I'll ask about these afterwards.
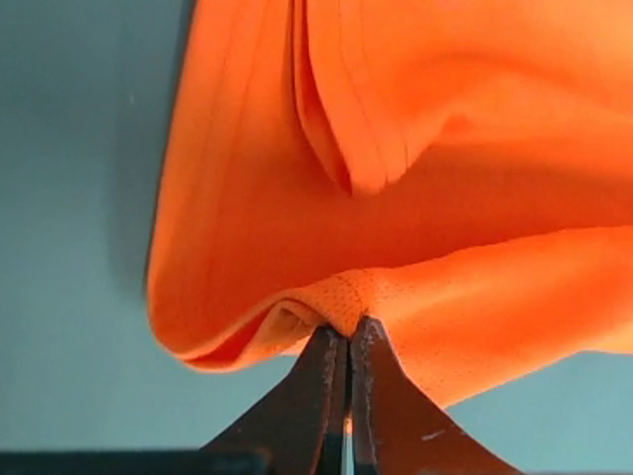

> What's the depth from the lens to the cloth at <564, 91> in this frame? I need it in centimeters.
approximately 20.7 cm
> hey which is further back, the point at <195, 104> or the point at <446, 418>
the point at <195, 104>
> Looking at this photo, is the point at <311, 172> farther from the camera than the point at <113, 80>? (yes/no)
yes
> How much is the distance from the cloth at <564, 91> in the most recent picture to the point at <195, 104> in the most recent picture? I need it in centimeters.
approximately 11.5 cm
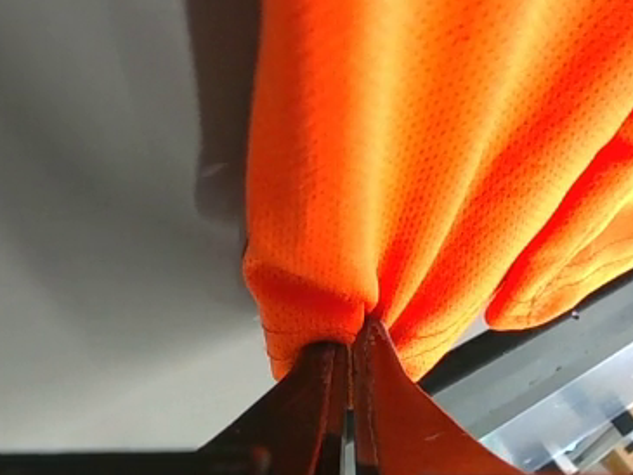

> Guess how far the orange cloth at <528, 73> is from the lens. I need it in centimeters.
approximately 12.3 cm
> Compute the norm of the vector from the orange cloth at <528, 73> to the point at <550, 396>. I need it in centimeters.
approximately 31.2 cm
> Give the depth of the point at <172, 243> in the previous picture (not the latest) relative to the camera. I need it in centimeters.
approximately 18.1 cm
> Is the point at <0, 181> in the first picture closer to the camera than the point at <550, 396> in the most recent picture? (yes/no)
yes
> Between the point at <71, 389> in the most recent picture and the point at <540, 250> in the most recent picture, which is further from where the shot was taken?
the point at <540, 250> in the most recent picture
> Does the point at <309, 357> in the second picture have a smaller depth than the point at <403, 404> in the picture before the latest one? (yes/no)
no
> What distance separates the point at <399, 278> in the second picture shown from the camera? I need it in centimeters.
approximately 14.2 cm
